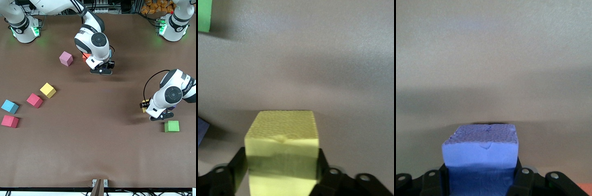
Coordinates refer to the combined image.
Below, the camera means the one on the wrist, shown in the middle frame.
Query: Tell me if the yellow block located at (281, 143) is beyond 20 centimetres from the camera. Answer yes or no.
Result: no
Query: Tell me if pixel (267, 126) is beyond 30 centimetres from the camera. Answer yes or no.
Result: no
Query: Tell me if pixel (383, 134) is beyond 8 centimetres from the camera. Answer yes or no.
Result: yes
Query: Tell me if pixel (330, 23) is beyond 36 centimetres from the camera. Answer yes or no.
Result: no
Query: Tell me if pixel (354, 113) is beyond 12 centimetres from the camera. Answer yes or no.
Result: yes
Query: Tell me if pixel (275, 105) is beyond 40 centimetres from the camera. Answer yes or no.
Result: no
